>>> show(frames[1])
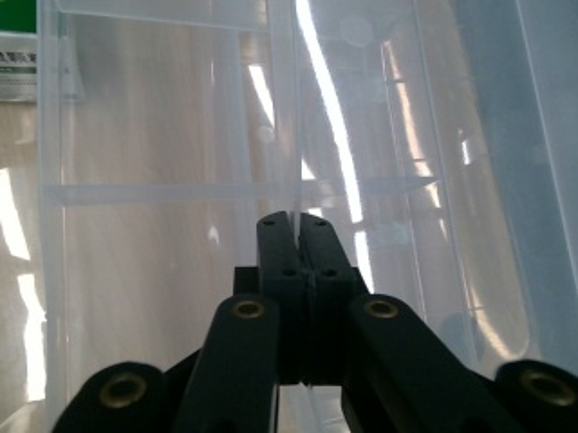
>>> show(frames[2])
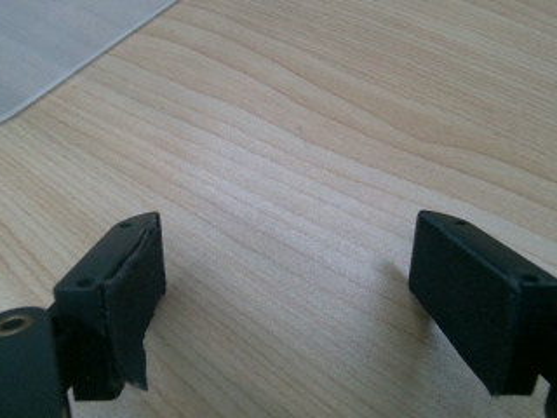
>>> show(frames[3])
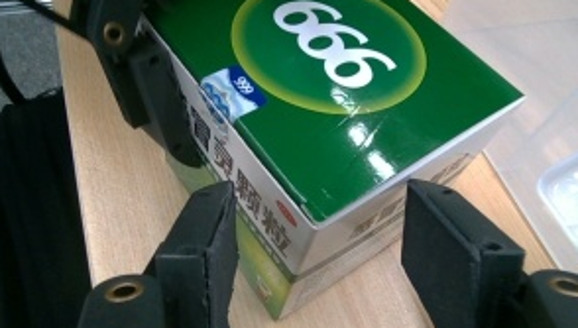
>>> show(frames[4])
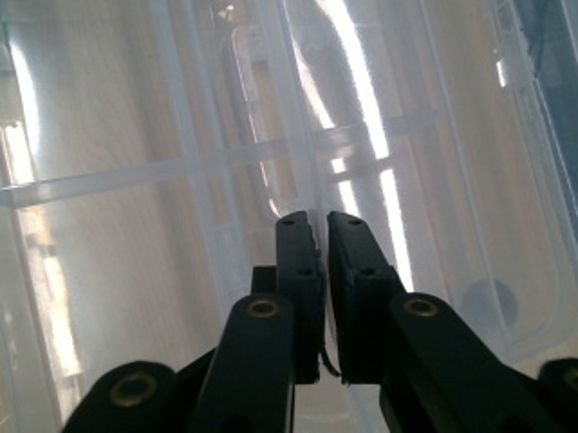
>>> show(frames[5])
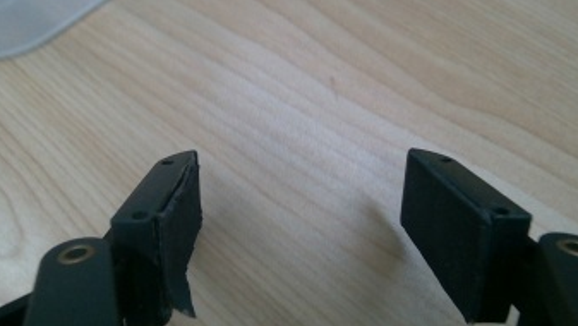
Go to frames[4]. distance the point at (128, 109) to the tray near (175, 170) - 5cm
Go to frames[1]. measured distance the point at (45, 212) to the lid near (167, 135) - 10cm
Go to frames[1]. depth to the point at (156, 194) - 28cm
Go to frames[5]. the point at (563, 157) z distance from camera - 13cm
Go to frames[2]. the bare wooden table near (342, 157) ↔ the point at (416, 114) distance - 4cm
